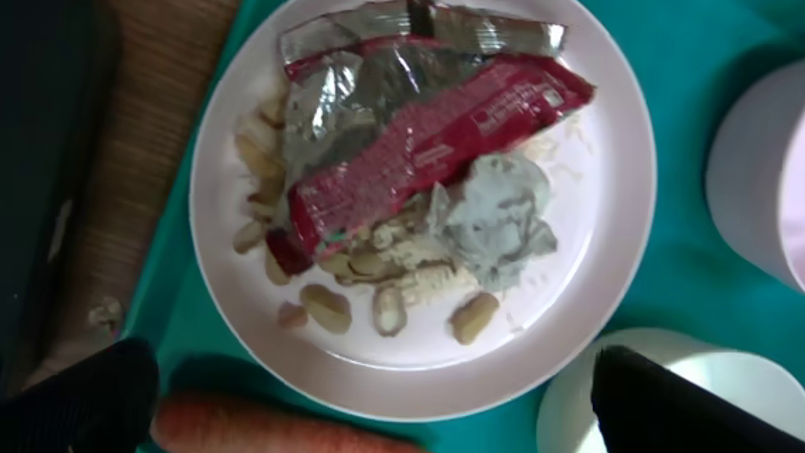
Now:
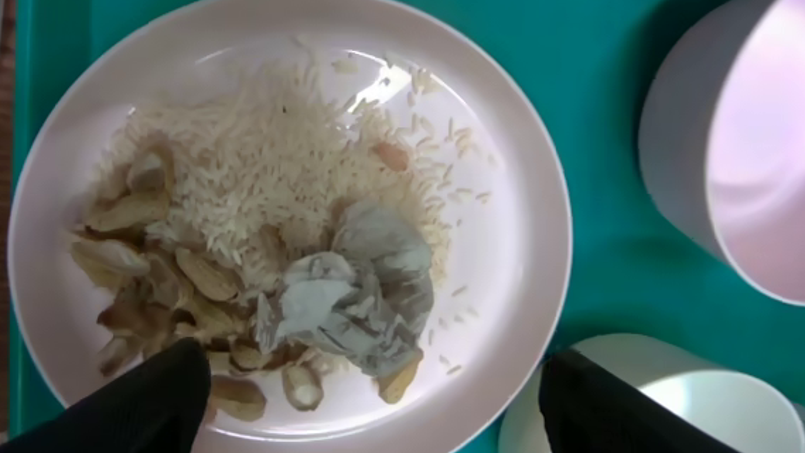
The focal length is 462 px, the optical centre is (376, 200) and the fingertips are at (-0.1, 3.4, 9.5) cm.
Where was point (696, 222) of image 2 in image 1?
[760, 250]
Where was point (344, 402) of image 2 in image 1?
[419, 336]
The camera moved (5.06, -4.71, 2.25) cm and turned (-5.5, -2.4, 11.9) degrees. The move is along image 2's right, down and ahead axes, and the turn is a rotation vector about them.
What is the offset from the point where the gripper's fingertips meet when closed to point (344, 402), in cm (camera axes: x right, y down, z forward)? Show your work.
Match in image 1: (419, 336)
Lens distortion: small
Without the rotation = (419, 336) rotated by (5.5, 2.4, -11.9) degrees = (460, 276)
Disparity in y = 276 - 402 = -126 px
Pixels from centre = 276 - 200 = 76 px
Depth = (focal length * move down - pixels from centre * move ahead) / disparity = (462 * (-4.71) - 76 * 2.25) / (-126) = (-2176.02 - 171) / (-126) = -2347.02 / (-126) = 18.6 cm
Right of the camera = (x - centre x) * depth / focal length = (344 - 376) * 18.6 / 462 = -1.3 cm
Down from the camera = (y - centre y) * depth / focal length = (402 - 200) * 18.6 / 462 = 8.1 cm
From the fingertips = (right, down, depth) - fingertips = (-1.3, 8.1, 18.6) - (-0.1, 3.4, 9.5) = (-1.2, 4.7, 9.1) cm
Would the fingertips close on that exact spot? no
